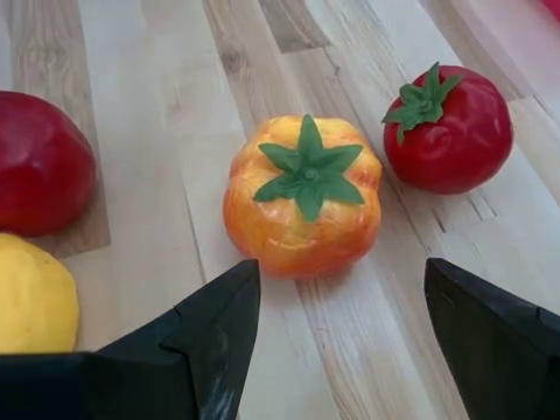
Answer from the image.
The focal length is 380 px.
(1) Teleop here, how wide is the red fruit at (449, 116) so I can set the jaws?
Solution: 2.6 inches.
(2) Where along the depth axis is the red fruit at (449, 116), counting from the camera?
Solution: 7.3 inches.
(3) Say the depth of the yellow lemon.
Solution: 5.9 inches.
